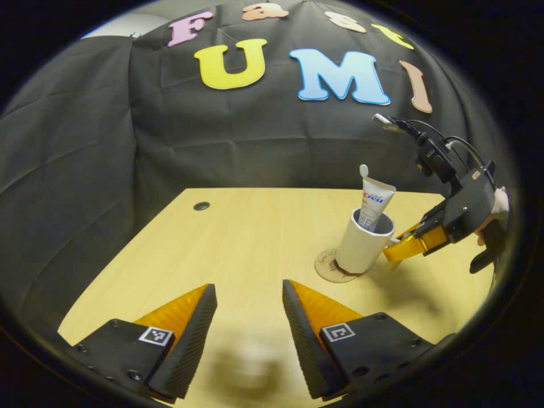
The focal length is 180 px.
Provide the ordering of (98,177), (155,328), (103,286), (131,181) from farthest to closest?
(131,181), (98,177), (103,286), (155,328)

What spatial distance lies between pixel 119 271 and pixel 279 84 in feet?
2.908

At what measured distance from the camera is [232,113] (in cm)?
66.6

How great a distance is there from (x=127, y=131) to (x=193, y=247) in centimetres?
89.3

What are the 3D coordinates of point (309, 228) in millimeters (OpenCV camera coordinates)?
(96, 70, 453)

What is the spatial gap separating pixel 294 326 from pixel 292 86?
0.797m

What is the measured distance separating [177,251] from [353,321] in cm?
40.7

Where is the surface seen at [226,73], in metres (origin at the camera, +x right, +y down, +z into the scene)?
(-0.165, -0.640, 0.570)

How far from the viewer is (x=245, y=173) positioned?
0.795 meters

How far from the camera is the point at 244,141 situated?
726 millimetres

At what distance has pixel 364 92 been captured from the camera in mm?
539

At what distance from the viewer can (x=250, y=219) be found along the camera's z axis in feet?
1.632

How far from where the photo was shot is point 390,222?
10.99 inches

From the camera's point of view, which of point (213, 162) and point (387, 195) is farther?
point (213, 162)

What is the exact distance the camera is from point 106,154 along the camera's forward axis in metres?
0.592

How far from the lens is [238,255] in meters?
0.366

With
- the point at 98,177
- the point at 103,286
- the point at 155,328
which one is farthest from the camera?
the point at 98,177

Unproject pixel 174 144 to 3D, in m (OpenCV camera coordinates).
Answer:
(-0.470, -0.342, 0.761)

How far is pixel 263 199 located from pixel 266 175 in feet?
0.710

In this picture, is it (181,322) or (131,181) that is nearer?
(181,322)

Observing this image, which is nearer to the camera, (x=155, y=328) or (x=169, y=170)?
(x=155, y=328)

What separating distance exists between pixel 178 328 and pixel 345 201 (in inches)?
23.81

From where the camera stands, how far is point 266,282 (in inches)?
11.88
